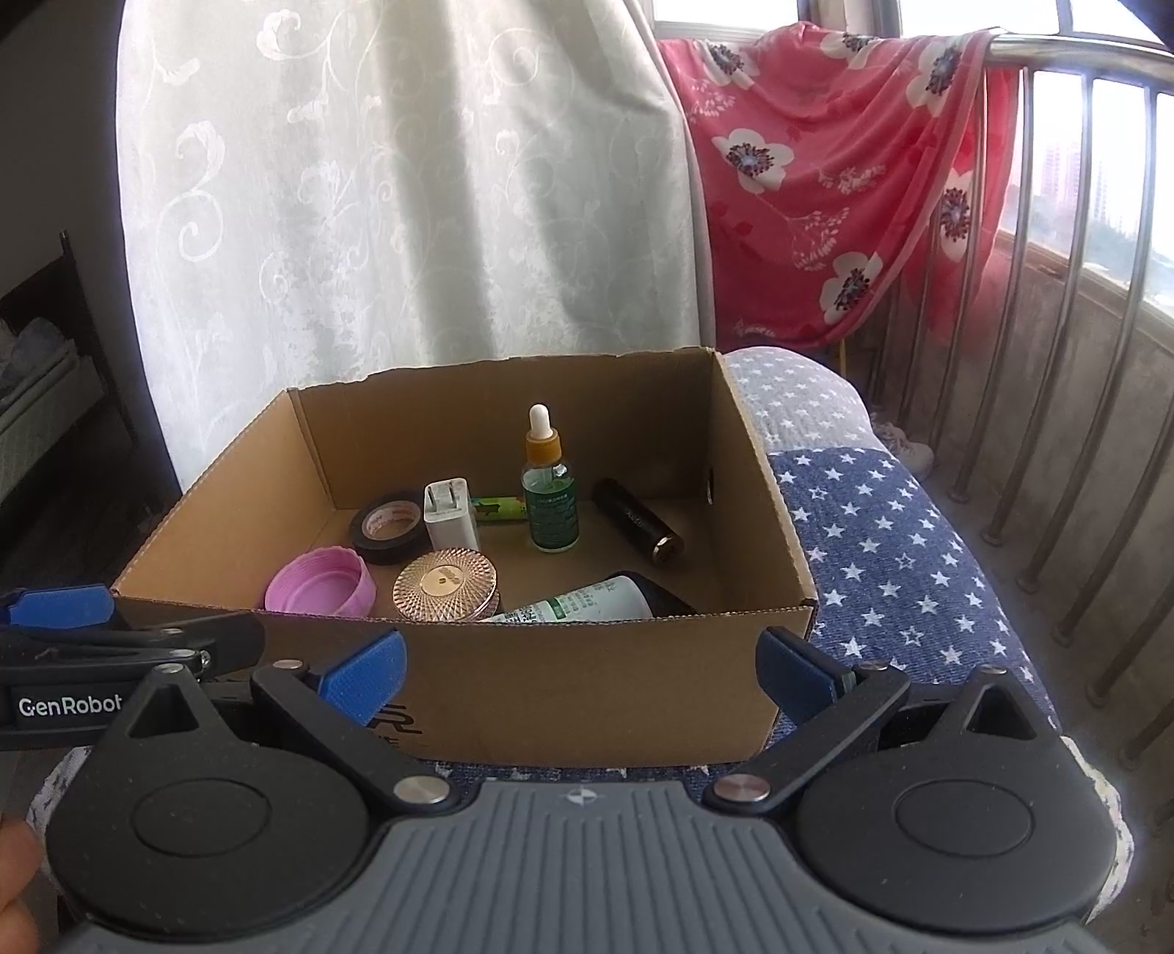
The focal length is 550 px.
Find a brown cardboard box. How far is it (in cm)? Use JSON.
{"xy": [658, 690], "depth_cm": 18.8}
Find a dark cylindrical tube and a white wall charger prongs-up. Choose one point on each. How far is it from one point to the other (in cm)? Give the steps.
Dark cylindrical tube: at (646, 531), depth ≈ 34.1 cm
White wall charger prongs-up: at (450, 525), depth ≈ 32.6 cm
Offset in the image plane ≈ 12.0 cm
Depth offset = 34.1 - 32.6 = 1.5 cm
Straight-line distance = √(offset in the image plane² + depth offset²) = √(12.0² + 1.5²) = 12.1 cm
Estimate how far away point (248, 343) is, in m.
0.515
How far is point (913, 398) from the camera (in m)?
1.224
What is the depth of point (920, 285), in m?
1.085
